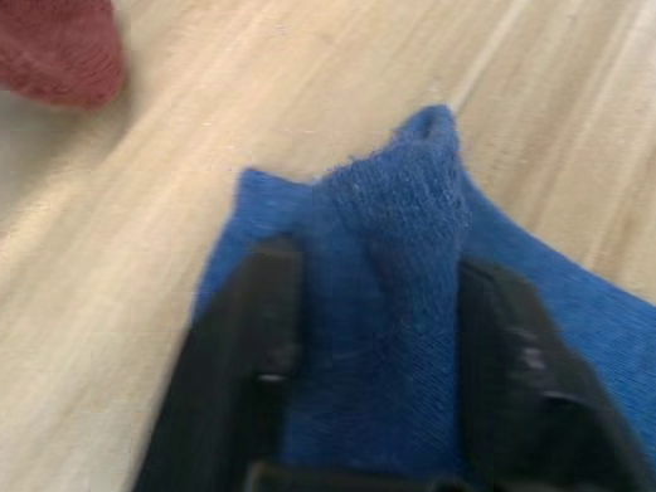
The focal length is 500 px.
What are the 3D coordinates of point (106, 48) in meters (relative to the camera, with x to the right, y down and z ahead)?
(-0.062, -0.055, 0.137)

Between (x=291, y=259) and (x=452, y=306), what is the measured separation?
0.096 feet

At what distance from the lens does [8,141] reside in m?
0.133

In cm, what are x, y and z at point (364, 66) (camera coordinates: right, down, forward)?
(1.1, -5.3, 14.6)

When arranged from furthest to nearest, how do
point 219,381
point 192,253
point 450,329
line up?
point 192,253, point 450,329, point 219,381

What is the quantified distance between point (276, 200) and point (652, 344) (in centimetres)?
8.4

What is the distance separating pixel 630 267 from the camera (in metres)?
0.124

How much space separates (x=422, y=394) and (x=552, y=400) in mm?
25

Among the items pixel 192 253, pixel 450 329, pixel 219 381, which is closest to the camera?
pixel 219 381

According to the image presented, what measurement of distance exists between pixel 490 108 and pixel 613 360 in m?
0.077

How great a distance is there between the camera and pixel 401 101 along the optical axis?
14.2 centimetres

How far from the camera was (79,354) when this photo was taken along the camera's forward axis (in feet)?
0.374

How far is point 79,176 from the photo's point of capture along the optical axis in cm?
13.0

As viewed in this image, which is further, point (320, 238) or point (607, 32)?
point (607, 32)

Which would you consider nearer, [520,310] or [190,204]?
[520,310]

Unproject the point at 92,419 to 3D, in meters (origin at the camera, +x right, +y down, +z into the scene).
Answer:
(-0.051, 0.038, 0.109)

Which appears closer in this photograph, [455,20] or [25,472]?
[25,472]

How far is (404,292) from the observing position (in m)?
0.088

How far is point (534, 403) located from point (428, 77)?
10.6 centimetres

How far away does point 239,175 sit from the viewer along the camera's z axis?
0.131 meters

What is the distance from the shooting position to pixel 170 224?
0.126 metres

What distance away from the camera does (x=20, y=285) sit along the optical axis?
0.120m
